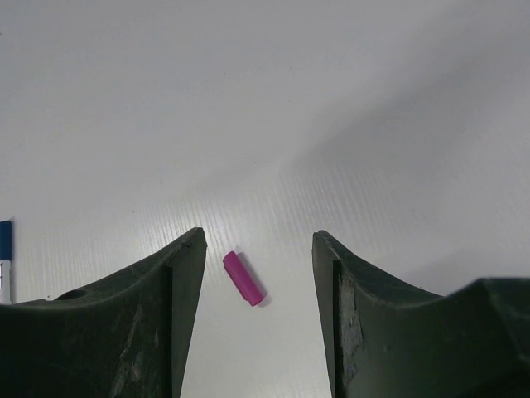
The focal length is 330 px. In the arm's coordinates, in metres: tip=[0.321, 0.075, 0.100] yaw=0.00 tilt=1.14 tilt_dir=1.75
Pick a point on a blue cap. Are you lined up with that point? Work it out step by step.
Blue cap: pixel (6, 225)
Going straight down, the gripper lands at: (312, 247)
Error right in the image: about -0.321 m
Error up in the image: about 0.025 m
Image right, in the arm's axes = (cos(yaw), sin(yaw)) = (cos(0.00), sin(0.00)) = (1.000, 0.000)
Image up, in the arm's axes = (-sin(yaw), cos(yaw)) = (0.000, 1.000)
Move = error right * image right + error up * image up = -0.321 * (1.000, 0.000) + 0.025 * (0.000, 1.000) = (-0.321, 0.025) m
Target = tip + move = (0.321, 0.075) + (-0.321, 0.025) = (0.000, 0.100) m
Length of the move = sqrt((-0.321)^2 + 0.025^2) = 0.322 m
Lined up (within 0.02 m)? 0.322 >= 0.02, so no
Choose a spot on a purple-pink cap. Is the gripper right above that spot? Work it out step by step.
Purple-pink cap: pixel (247, 286)
Going straight down, the gripper lands at: (312, 247)
Error right in the image: about -0.045 m
Error up in the image: about -0.028 m
Image right, in the arm's axes = (cos(yaw), sin(yaw)) = (cos(0.00), sin(0.00)) = (1.000, 0.000)
Image up, in the arm's axes = (-sin(yaw), cos(yaw)) = (0.000, 1.000)
Move = error right * image right + error up * image up = -0.045 * (1.000, 0.000) + (-0.028) * (0.000, 1.000) = (-0.045, -0.028) m
Target = tip + move = (0.321, 0.075) + (-0.045, -0.028) = (0.276, 0.047) m
Length of the move = sqrt((-0.045)^2 + (-0.028)^2) = 0.053 m
Lined up (within 0.02 m)? 0.053 >= 0.02, so no
